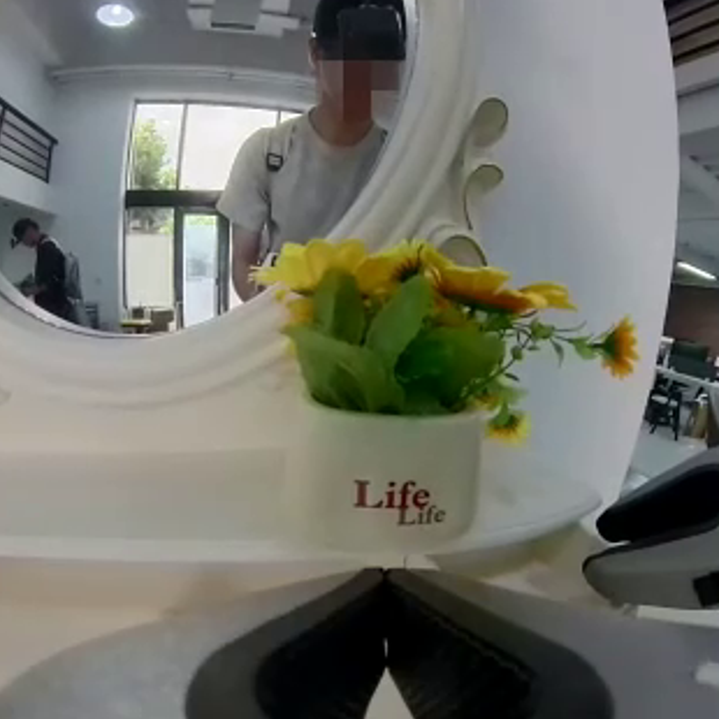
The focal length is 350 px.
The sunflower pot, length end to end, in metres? Approximately 0.111 meters.
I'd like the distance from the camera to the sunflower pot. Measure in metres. Estimated at 0.174 meters.
